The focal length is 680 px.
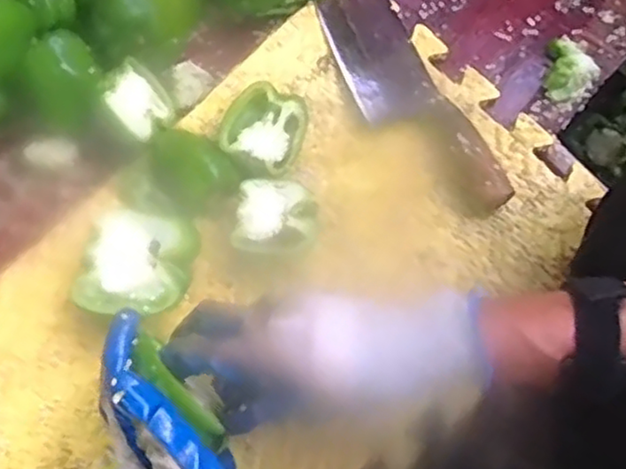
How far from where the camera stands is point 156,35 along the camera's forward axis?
52.0 cm

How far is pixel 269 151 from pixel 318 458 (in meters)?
0.226

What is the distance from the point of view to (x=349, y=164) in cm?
53.2

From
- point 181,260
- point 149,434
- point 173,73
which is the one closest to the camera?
point 149,434

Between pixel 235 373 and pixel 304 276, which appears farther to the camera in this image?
pixel 304 276

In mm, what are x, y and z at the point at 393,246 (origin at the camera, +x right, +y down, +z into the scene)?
(61, 9, 515)

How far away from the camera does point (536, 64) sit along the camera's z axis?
56.7 centimetres

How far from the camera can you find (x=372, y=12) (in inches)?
22.30

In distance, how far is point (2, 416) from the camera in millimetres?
480

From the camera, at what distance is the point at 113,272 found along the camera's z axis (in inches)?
18.66

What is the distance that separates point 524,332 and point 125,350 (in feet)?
0.729

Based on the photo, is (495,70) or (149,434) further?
(495,70)

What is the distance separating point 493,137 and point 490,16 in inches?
4.65

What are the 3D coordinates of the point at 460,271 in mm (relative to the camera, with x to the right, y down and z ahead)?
(109, 27, 506)

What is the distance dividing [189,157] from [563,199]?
286mm

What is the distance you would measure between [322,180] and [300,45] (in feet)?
0.382

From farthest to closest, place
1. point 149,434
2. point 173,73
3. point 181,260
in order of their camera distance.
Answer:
point 173,73, point 181,260, point 149,434

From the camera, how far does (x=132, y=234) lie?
1.577ft

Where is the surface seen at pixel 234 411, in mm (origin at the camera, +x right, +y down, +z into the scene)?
(-46, 104, 396)

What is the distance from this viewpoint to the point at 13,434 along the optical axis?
47.6cm

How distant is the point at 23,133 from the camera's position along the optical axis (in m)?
0.533

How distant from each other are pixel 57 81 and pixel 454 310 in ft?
1.114
